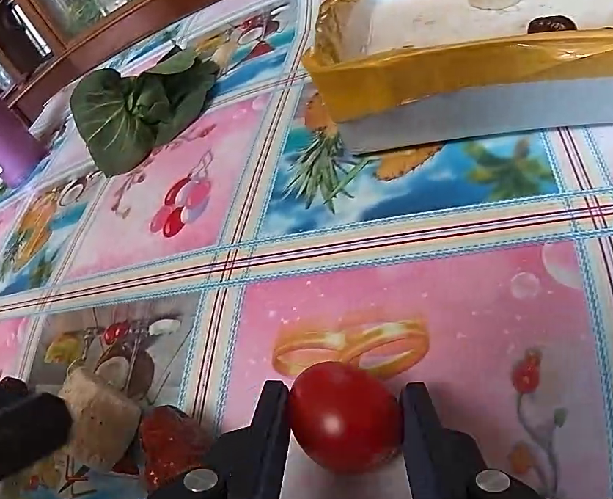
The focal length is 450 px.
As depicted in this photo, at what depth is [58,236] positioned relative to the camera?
0.297 meters

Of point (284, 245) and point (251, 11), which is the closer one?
point (284, 245)

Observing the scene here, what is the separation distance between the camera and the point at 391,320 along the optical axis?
0.472 ft

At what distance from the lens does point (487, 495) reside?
0.224 ft

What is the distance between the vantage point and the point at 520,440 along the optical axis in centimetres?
10.4

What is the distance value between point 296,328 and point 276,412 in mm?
57

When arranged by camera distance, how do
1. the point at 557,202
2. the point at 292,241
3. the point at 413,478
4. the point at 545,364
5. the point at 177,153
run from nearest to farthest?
the point at 413,478 → the point at 545,364 → the point at 557,202 → the point at 292,241 → the point at 177,153

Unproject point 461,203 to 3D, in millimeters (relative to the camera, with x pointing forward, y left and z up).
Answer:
(161, -57, 18)

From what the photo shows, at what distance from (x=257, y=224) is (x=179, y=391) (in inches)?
3.16

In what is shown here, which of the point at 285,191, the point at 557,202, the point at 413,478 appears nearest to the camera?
the point at 413,478

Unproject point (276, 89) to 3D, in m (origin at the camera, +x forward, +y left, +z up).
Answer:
(0.277, 0.021, 0.103)

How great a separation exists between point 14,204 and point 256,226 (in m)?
0.358

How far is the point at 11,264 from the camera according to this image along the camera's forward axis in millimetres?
314

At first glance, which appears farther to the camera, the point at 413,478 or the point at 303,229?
the point at 303,229

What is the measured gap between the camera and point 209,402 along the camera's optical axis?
0.154 metres

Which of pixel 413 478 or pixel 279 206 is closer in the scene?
pixel 413 478

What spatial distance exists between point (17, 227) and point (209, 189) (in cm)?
24.9

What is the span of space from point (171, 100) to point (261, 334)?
0.736 ft

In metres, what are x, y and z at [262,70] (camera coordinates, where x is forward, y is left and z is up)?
(0.306, 0.033, 0.128)

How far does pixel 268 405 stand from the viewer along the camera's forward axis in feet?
0.343

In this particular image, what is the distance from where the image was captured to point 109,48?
3.961ft

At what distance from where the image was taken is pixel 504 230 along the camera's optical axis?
0.145 metres

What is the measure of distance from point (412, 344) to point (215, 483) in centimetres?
8.0
